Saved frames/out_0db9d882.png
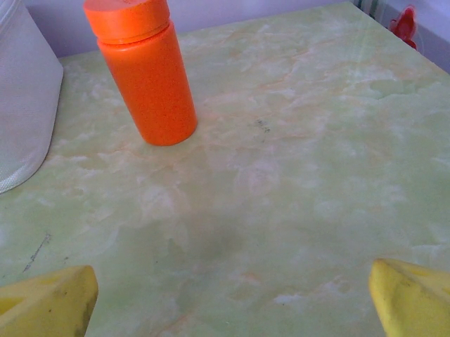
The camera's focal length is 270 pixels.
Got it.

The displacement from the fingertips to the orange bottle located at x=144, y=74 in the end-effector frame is 0.057 metres left, 0.053 metres up and 0.123 metres forward.
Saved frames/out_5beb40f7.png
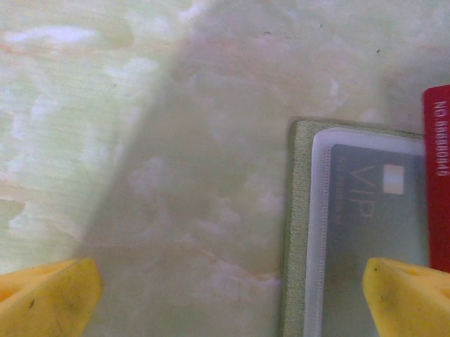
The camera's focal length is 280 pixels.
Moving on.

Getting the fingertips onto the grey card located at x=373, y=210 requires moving 0.059 metres right, 0.002 metres up and 0.022 metres forward.
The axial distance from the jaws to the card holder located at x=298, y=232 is 0.013 metres.
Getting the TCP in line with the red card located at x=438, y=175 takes 0.081 metres right and 0.018 metres up.
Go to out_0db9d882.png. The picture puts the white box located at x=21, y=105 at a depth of 0.223 metres.
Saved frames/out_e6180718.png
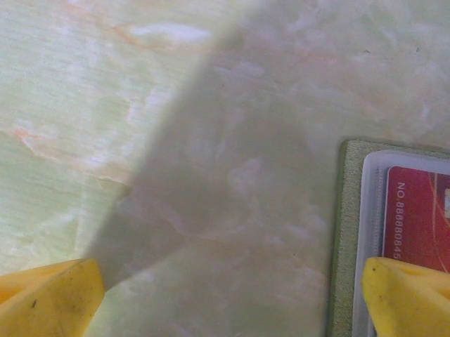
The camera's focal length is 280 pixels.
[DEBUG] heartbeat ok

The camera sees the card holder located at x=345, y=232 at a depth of 0.107 metres.
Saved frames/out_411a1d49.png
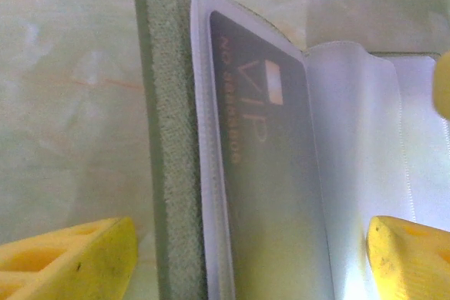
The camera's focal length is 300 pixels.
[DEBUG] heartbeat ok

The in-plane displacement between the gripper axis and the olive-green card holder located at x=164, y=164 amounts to 0.014 metres left and 0.041 metres up.
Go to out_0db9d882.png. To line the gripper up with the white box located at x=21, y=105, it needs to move 0.171 metres left.
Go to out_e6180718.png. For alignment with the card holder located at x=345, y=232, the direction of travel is right.
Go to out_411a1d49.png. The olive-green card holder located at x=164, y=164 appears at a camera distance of 0.050 metres.
